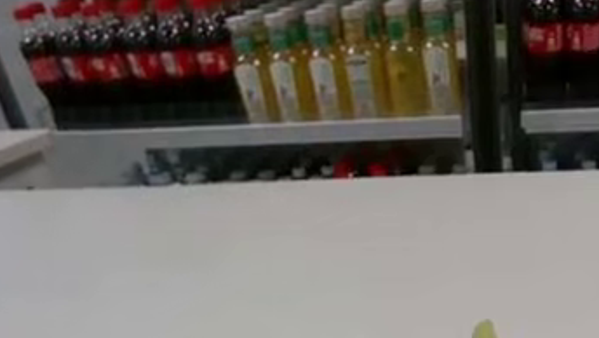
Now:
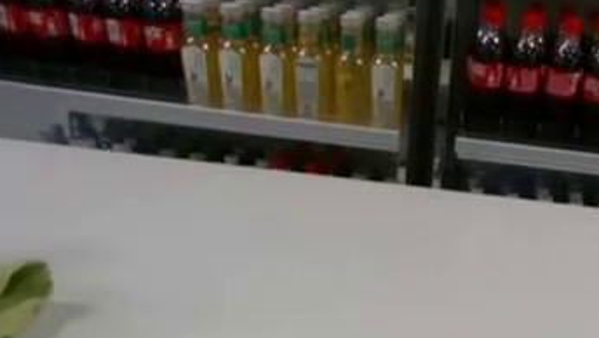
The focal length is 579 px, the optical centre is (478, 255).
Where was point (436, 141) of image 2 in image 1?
[500, 120]
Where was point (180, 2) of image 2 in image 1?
[226, 22]
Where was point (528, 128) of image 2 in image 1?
[598, 88]
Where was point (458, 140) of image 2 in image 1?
[524, 114]
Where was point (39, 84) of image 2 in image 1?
[111, 128]
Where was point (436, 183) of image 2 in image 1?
[506, 163]
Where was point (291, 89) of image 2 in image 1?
[345, 90]
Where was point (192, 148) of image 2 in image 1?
[260, 167]
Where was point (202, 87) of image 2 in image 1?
[260, 104]
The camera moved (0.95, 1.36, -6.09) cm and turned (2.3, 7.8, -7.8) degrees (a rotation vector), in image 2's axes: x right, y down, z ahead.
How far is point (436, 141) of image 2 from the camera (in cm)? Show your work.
In image 1: (500, 120)
Lens distortion: small
With the camera's turn undone = (500, 120) rotated by (-2.3, -7.8, 7.8) degrees = (438, 143)
Parallax in x = 438 − 436 = 2 px, too small to triangulate
Depth ≈ 103.7 cm
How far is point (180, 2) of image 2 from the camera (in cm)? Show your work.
In image 1: (226, 22)
Lens distortion: small
With the camera's turn undone = (226, 22) rotated by (-2.3, -7.8, 7.8) degrees = (167, -5)
Parallax in x = 167 − 180 = -13 px
Pixels from centre = 167 − 478 = -311 px
Depth = (focal length × move right − pixels from centre × move ahead) ÷ parallax = (579 × 0.95 − (-311) × (-6.09)) ÷ (-13) = (550.05 − 1893.99) ÷ (-13) = -1343.94 ÷ (-13) = 103.4 cm
